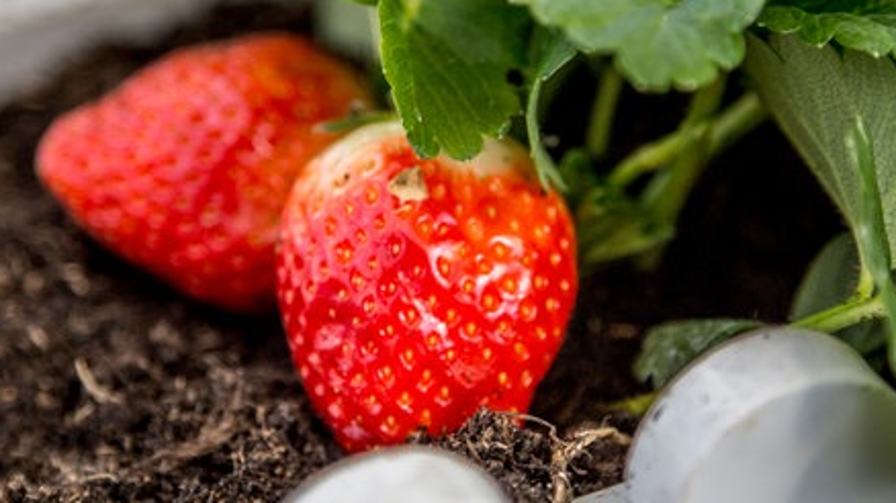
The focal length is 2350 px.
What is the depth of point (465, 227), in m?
0.301
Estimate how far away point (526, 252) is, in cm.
30.1
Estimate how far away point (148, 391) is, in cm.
34.0
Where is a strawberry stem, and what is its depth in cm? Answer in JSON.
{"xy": [843, 315], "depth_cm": 28.5}
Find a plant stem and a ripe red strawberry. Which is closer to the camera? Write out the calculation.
Plant stem: pixel (686, 135), depth: about 34.0 cm
Ripe red strawberry: pixel (422, 283), depth: about 29.7 cm
Compare the depths: 29.7 < 34.0
Answer: ripe red strawberry
